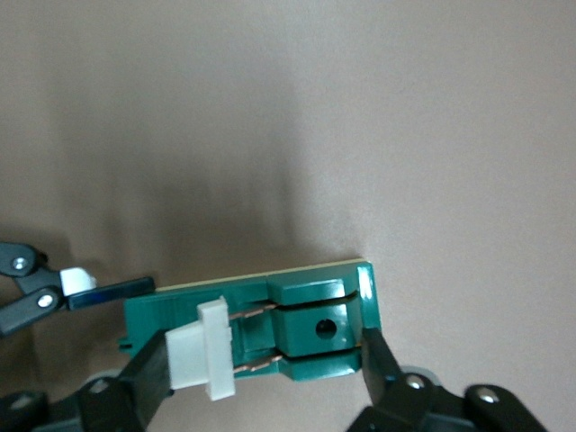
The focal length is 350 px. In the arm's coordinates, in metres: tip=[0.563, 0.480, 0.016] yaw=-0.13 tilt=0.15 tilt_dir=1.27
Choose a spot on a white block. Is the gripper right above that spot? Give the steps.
White block: at (202, 346)
Going straight down, the gripper lands at: (267, 344)
Error right in the picture: about -0.025 m
Error up in the picture: about 0.007 m
Picture right, in the arm's axes = (cos(yaw), sin(yaw)) = (cos(-0.13), sin(-0.13)) = (0.992, -0.130)
Picture up, in the arm's axes = (-sin(yaw), cos(yaw)) = (0.130, 0.992)
Move = error right * picture right + error up * picture up = -0.025 * (0.992, -0.130) + 0.007 * (0.130, 0.992) = (-0.024, 0.010) m
Goal = tip + move = (0.563, 0.480) + (-0.024, 0.010) = (0.539, 0.490) m
Length of the move = sqrt((-0.024)^2 + 0.010^2) = 0.026 m
Lined up (within 0.02 m)? 0.026 >= 0.02, so no
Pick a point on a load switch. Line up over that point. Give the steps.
Load switch: at (314, 329)
Going straight down, the gripper lands at: (267, 344)
Error right in the picture: about 0.021 m
Error up in the picture: about 0.011 m
Picture right, in the arm's axes = (cos(yaw), sin(yaw)) = (cos(-0.13), sin(-0.13)) = (0.992, -0.130)
Picture up, in the arm's axes = (-sin(yaw), cos(yaw)) = (0.130, 0.992)
Move = error right * picture right + error up * picture up = 0.021 * (0.992, -0.130) + 0.011 * (0.130, 0.992) = (0.022, 0.008) m
Goal = tip + move = (0.563, 0.480) + (0.022, 0.008) = (0.585, 0.488) m
Length of the move = sqrt(0.022^2 + 0.008^2) = 0.023 m
Lined up before moving (within 0.02 m)? 0.023 >= 0.02, so no
